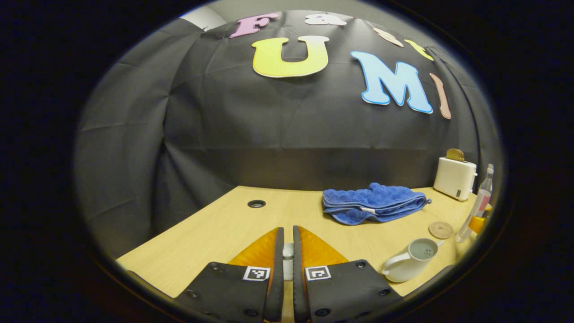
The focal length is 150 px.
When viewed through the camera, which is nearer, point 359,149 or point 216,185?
point 359,149

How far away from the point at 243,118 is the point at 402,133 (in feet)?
1.98

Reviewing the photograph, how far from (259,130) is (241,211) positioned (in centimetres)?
31.4

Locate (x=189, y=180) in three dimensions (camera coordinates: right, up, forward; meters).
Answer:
(-0.413, -0.081, 0.492)

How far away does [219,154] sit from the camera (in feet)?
1.73

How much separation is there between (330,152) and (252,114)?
318mm

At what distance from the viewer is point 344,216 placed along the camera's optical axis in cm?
31.9

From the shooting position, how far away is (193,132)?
490 millimetres

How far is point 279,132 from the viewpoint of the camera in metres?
0.49

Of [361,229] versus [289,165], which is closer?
[361,229]

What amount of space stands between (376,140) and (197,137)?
2.254 feet

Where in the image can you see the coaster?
[441, 229]

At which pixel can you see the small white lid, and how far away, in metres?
(288, 256), 0.083 metres

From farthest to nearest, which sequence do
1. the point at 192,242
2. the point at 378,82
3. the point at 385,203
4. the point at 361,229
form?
the point at 378,82 > the point at 385,203 > the point at 361,229 > the point at 192,242

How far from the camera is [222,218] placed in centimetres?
30.8

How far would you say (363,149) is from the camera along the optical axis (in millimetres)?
450

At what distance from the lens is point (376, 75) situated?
38.4cm

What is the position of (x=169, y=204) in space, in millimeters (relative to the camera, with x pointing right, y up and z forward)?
(-541, -214, 462)

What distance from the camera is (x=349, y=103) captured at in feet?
1.42

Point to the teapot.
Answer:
[410, 260]

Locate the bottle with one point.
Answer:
[476, 204]
